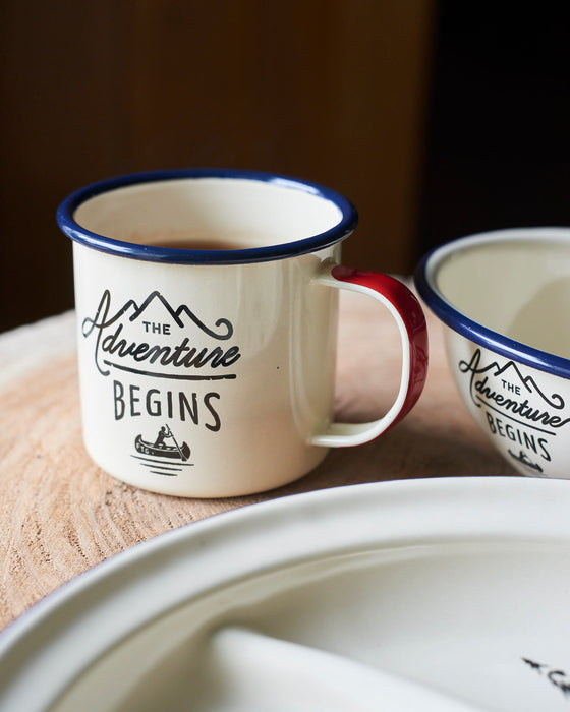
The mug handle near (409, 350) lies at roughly 399 millimeters from the camera.
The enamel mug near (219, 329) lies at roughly 388 millimeters from the camera.
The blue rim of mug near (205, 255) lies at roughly 377 millimeters from the camera.
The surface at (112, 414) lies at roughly 409 millimeters from the camera.
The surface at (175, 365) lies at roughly 391 millimeters from the camera.
